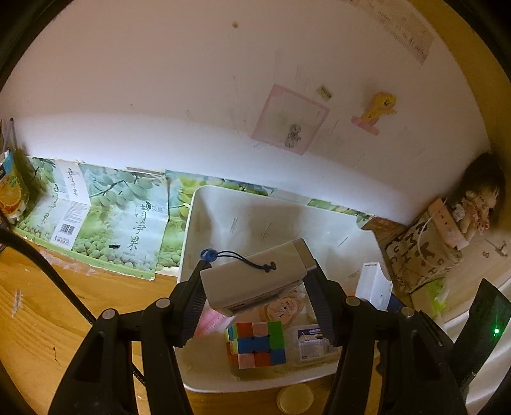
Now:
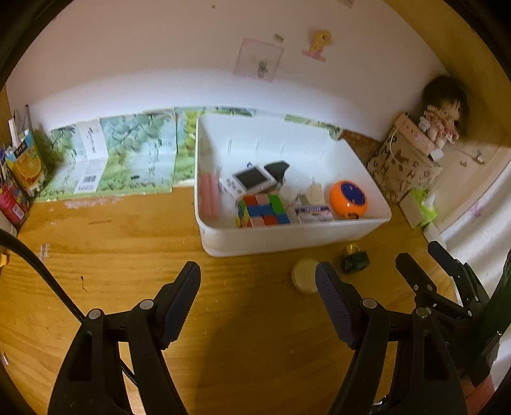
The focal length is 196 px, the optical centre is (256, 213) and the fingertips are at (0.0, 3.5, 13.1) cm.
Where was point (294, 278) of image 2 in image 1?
[280, 403]
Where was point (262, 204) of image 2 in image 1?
[258, 336]
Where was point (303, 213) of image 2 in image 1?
[306, 337]
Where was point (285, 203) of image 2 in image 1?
[286, 318]
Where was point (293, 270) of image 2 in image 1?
[281, 392]
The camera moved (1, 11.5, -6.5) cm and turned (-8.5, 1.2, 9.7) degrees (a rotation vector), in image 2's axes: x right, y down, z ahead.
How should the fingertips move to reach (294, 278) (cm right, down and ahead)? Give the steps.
Same point in image 1: (280, 403)
Lens distortion: too large to triangulate
Estimated depth ≈ 25.7 cm
Right of the camera ≈ 5.3 cm
Down from the camera ≈ 9.1 cm
From the fingertips = (right, down, depth) − fingertips = (5.3, 9.1, 25.7) − (0.0, 3.5, 13.1) = (5.3, 5.6, 12.6) cm
Would closing now pinch that exact spot? no
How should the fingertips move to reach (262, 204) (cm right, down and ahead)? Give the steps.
Same point in image 1: (258, 336)
Lens distortion: too large to triangulate
Estimated depth ≈ 26.3 cm
Right of the camera = (x − centre x) × depth ÷ focal length = (262 − 256) × 26.3 ÷ 196 = 0.8 cm
Down from the camera = (y − centre y) × depth ÷ focal length = (204 − 213) × 26.3 ÷ 196 = -1.2 cm
From the fingertips = (right, down, depth) − fingertips = (0.8, -1.2, 26.3) − (0.0, 3.5, 13.1) = (0.8, -4.7, 13.2) cm
Would closing now pinch that exact spot? no
